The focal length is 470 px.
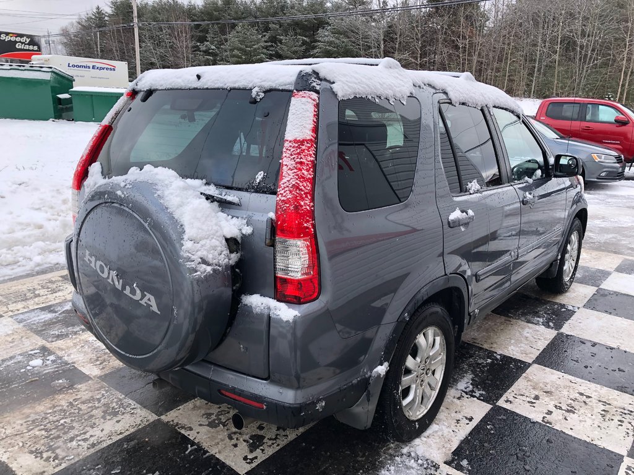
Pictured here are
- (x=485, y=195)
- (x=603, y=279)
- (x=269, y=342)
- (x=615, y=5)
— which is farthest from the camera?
(x=615, y=5)

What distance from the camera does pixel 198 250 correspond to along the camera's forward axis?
66.6 inches

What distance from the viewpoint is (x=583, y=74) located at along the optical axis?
34.3 meters

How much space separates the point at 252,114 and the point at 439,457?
187cm

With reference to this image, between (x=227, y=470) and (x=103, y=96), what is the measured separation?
17.6m

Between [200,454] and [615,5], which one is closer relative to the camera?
[200,454]

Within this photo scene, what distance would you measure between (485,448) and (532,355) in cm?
127

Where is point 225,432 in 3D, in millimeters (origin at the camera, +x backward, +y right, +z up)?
(-2484, -488, -1036)

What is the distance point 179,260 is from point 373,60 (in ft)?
5.04

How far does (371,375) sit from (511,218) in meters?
1.67

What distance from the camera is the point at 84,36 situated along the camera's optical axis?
63531 millimetres

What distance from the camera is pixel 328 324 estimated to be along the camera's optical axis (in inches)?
69.9

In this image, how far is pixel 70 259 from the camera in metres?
2.44

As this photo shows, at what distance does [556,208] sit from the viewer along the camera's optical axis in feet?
12.8

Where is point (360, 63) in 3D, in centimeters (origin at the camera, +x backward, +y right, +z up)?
(-259, 24, 96)

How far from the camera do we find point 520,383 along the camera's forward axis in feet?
10.1

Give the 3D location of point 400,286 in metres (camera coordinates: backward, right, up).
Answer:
(-2.08, 0.37, -0.22)

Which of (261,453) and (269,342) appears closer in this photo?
(269,342)

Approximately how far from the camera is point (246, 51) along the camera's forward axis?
43.4 metres

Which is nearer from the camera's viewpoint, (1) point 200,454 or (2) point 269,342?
(2) point 269,342

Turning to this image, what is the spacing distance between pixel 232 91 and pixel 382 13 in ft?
130

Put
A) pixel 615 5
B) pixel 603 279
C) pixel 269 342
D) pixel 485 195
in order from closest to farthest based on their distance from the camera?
pixel 269 342 < pixel 485 195 < pixel 603 279 < pixel 615 5

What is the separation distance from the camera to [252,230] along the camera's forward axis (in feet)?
5.88
